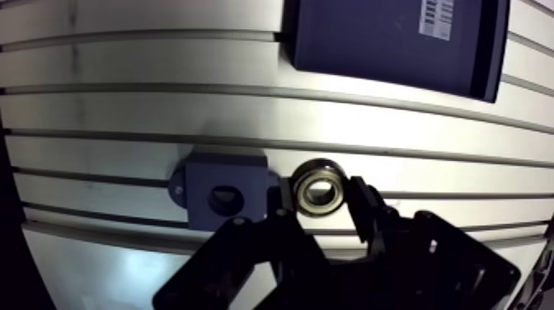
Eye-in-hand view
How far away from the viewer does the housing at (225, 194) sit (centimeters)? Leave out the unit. 31.7
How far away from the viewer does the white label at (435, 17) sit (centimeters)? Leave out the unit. 24.4
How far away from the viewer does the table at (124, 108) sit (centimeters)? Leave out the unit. 28.1
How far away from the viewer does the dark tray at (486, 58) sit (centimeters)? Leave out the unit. 24.3
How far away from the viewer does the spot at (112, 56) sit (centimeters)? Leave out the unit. 26.1
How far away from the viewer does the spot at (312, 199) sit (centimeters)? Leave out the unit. 18.1
